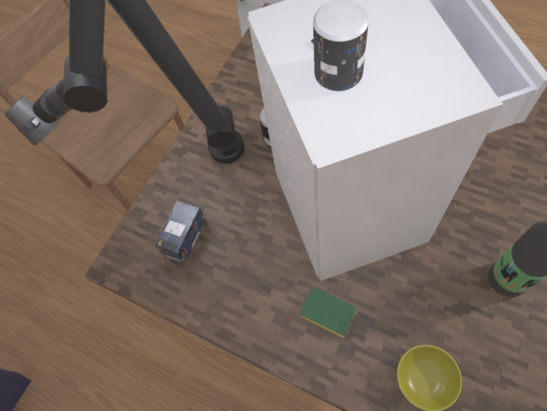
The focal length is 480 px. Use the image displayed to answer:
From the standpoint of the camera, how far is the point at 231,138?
4.038 feet

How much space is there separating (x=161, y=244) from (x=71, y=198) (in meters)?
1.323

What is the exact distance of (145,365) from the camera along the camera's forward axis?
191.0 cm

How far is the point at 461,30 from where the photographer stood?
875mm

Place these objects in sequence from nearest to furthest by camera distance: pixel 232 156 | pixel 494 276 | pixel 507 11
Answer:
pixel 494 276, pixel 232 156, pixel 507 11

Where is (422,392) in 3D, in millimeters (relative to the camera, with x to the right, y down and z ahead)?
(319, 398, 1025)

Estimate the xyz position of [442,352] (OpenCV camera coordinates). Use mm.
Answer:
(357, 311, 1017)

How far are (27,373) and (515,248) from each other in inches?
73.74

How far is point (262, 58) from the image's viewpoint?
2.651 ft

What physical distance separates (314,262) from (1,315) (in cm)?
162.5

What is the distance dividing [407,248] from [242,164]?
0.491 m

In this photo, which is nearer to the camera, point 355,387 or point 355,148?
point 355,148

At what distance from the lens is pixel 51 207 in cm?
226.9

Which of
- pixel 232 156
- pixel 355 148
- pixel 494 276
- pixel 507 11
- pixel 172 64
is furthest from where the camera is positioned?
pixel 507 11

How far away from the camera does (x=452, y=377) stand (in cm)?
101.2

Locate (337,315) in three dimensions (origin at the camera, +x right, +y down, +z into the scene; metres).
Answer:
(0.145, 0.248, 1.087)

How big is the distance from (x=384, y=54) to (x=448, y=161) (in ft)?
0.672

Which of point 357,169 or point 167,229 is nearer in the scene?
point 357,169

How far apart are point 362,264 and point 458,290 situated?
22.7 cm

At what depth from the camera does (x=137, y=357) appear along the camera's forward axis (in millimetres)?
1927

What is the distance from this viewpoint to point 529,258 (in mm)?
916

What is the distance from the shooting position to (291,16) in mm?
800

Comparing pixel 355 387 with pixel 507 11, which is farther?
pixel 507 11
